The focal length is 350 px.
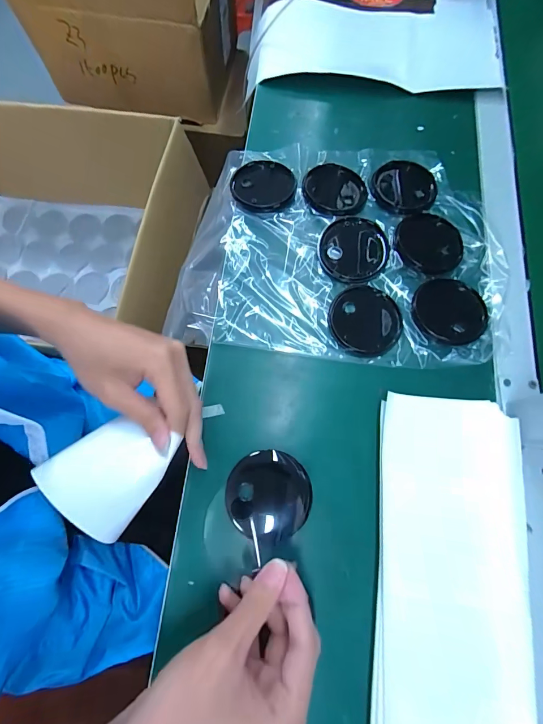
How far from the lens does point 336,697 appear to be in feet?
0.949

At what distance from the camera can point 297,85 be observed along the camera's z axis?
0.475m

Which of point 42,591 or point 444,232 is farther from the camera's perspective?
point 444,232

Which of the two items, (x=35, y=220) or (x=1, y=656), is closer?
(x=1, y=656)

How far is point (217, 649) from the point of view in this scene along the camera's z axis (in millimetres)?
216

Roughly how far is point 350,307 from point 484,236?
0.191 m

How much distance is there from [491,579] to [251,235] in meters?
0.406

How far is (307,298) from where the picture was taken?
1.245 feet

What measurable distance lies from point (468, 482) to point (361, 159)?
39.2 cm

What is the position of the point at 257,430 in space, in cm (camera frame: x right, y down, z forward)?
(-1.4, 6.6, 33.6)

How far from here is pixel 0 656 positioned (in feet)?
0.858

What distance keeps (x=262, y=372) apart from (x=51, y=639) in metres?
0.357

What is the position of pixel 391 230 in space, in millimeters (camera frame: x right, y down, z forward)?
(138, -151, 397)

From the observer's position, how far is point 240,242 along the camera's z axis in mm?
394

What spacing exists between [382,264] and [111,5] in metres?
0.800

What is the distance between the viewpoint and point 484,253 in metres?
0.396

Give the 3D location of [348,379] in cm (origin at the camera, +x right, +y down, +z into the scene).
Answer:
(7.8, 1.8, 35.3)

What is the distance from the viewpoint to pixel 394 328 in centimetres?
36.7

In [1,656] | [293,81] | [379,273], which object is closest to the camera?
[1,656]

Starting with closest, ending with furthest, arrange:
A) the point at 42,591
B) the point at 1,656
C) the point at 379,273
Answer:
1. the point at 1,656
2. the point at 42,591
3. the point at 379,273

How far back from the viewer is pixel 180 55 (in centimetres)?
75.5

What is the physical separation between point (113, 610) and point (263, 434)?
0.280 meters

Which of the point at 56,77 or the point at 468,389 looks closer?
the point at 468,389
